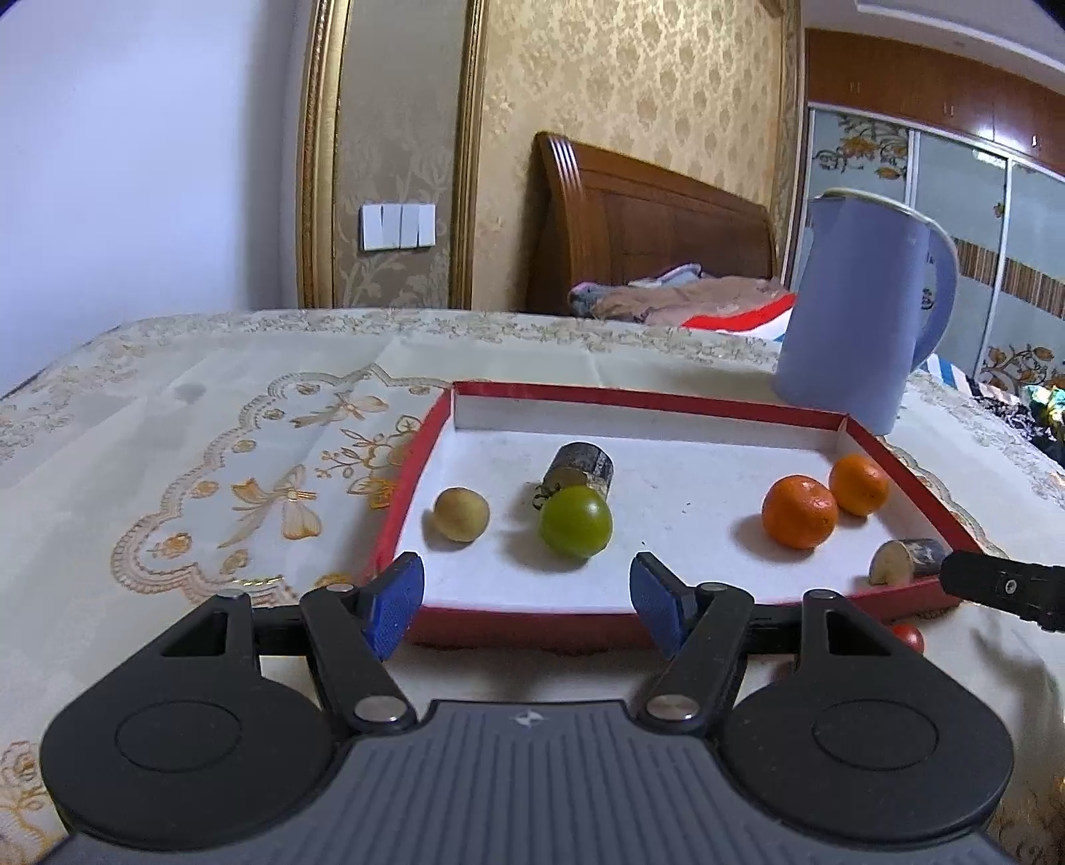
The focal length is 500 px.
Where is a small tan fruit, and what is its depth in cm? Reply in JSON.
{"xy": [462, 514], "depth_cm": 23.1}
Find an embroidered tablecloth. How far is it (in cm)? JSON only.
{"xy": [199, 433], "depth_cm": 31.1}
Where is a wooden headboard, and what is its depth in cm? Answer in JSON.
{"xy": [638, 220], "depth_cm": 140.8}
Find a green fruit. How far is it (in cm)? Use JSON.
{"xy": [575, 519], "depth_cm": 22.4}
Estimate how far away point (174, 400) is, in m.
0.353
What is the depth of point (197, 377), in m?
0.402
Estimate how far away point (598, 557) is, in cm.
24.1
